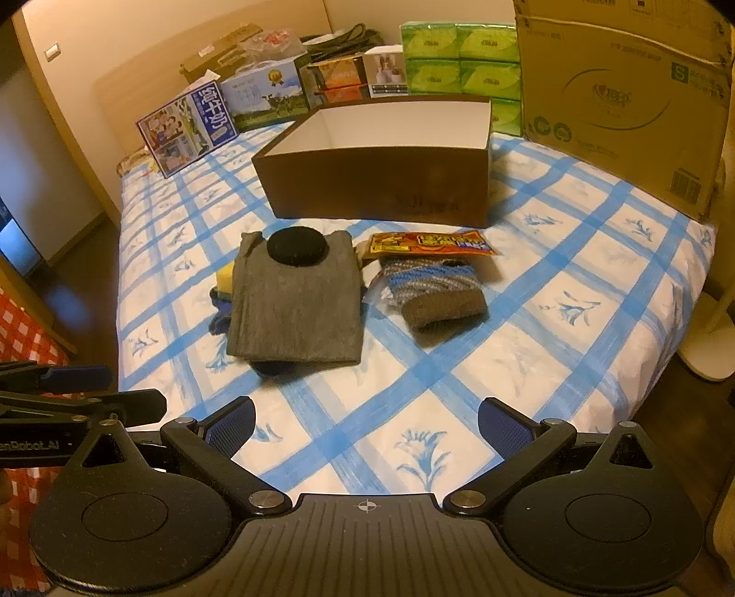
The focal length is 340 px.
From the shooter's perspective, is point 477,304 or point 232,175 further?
point 232,175

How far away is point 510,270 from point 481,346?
11.3 cm

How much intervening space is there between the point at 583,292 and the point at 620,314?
52 mm

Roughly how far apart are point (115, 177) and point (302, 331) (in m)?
1.782

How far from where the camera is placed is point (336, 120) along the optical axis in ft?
1.995

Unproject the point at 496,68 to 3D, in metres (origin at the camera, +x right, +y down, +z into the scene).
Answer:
(0.259, -0.496, 0.516)

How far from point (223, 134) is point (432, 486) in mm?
1114

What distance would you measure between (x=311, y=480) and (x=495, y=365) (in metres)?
0.197

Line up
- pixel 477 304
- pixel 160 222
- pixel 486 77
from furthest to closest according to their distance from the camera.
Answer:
pixel 160 222 → pixel 486 77 → pixel 477 304

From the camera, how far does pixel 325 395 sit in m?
0.326

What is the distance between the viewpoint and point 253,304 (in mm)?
325

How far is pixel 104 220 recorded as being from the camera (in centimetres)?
223.4

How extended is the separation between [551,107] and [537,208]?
258 mm

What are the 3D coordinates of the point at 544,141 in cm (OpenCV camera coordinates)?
(35.4, -35.0, 55.6)

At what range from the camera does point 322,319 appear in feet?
1.131

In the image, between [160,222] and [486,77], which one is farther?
[160,222]

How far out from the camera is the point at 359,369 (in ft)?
1.103

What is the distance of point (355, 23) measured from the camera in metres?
1.317

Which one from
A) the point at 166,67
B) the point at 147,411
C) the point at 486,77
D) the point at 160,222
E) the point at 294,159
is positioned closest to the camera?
the point at 147,411

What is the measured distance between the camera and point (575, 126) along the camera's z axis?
470 mm

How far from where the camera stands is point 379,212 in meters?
0.472

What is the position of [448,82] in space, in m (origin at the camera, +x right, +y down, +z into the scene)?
(0.175, -0.503, 0.599)
